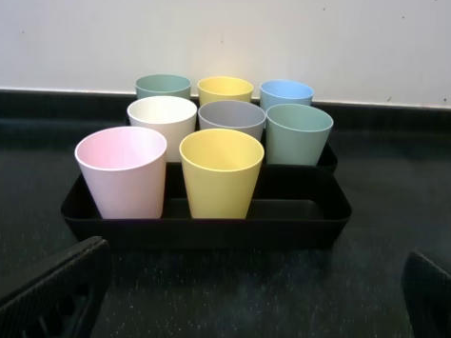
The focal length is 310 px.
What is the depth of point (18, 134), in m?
0.451
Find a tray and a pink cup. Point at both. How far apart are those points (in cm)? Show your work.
Tray: pixel (228, 233), depth ≈ 27.4 cm
Pink cup: pixel (122, 171), depth ≈ 23.5 cm
Offset across the image ≈ 9.7 cm
Depth offset = 27.4 − 23.5 = 3.9 cm
Total distance = √(offset across the image² + depth offset²) = √(9.7² + 3.9²) = 10.5 cm
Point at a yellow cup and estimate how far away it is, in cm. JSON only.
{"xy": [221, 172], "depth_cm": 24.1}
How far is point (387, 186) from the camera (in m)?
0.400
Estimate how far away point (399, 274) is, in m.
0.283
